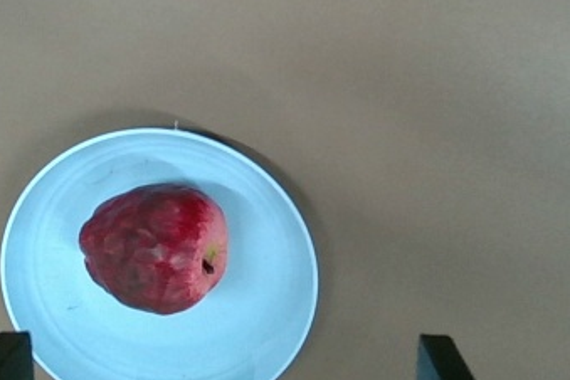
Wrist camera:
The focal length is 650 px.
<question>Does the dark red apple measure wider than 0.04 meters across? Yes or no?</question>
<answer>yes</answer>
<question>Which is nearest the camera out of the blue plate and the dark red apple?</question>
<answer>the dark red apple</answer>
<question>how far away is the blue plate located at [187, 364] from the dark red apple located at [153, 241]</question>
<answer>0.131 meters</answer>
